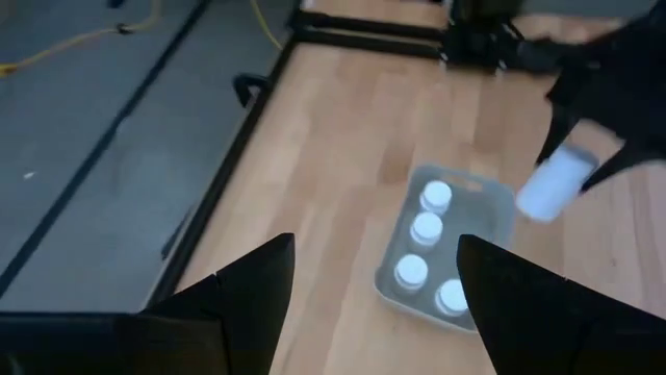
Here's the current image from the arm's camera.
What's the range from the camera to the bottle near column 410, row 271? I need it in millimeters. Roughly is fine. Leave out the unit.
412

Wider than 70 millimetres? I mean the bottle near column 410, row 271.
No.

